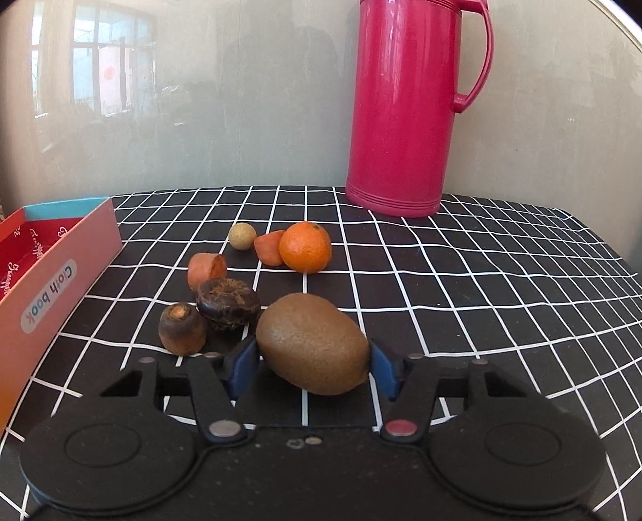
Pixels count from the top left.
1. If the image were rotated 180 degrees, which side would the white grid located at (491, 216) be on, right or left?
Left
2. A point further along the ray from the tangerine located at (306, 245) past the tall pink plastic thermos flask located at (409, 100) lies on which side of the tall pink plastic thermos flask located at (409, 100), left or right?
Right
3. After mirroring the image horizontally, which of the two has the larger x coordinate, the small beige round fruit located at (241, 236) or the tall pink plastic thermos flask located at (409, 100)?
The small beige round fruit
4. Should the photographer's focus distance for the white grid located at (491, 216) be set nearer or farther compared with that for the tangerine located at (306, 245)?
Farther
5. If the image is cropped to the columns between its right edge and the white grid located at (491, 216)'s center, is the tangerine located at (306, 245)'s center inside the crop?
No
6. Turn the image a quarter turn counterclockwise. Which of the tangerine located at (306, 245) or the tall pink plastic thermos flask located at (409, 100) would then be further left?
The tall pink plastic thermos flask
